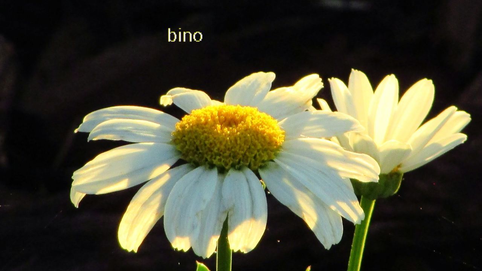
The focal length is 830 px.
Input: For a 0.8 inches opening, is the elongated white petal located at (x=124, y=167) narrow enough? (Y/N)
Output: Y
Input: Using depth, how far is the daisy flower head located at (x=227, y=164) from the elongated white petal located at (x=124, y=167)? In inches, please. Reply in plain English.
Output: The daisy flower head located at (x=227, y=164) and the elongated white petal located at (x=124, y=167) are 0.9 inches apart.
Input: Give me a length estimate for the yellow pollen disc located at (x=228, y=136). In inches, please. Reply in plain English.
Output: The longest side of the yellow pollen disc located at (x=228, y=136) is approximately 1.0 inches.
